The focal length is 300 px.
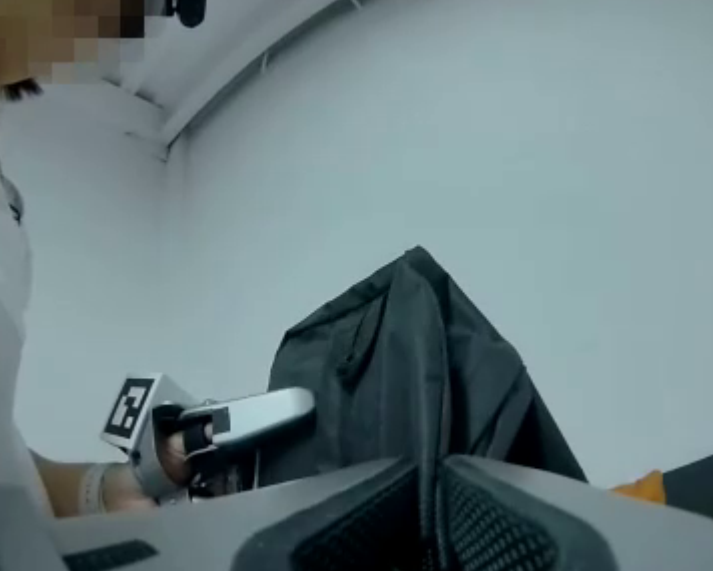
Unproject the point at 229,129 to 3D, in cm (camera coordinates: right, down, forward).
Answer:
(-66.9, -77.5, 146.1)

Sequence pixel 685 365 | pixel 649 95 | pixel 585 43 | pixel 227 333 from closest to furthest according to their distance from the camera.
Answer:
1. pixel 685 365
2. pixel 649 95
3. pixel 585 43
4. pixel 227 333

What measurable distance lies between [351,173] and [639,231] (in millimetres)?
874

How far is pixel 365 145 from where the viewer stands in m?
0.986

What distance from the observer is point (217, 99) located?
156.1 centimetres

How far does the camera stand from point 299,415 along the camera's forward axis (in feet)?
0.662

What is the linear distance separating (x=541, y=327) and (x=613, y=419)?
0.289 m

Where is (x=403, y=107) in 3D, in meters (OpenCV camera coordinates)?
(0.132, -0.598, 0.928)

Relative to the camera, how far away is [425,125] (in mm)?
875

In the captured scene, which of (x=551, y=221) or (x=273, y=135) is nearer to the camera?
(x=551, y=221)

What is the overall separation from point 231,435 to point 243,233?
1177mm

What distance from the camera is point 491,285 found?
70.7 centimetres

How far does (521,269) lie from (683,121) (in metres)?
0.636

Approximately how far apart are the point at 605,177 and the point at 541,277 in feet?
1.040

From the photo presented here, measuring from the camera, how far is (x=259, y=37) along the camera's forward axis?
46.88 inches

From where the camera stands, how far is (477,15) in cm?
82.2

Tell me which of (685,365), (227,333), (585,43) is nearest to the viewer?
(685,365)

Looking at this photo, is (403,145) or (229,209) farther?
(229,209)

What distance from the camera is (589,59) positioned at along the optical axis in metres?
0.600

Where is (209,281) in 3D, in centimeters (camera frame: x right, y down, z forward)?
(-65.6, -1.9, 135.1)

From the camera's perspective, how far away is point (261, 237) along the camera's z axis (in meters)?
1.195

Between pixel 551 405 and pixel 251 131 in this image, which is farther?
pixel 251 131

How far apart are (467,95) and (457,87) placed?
0.052 metres
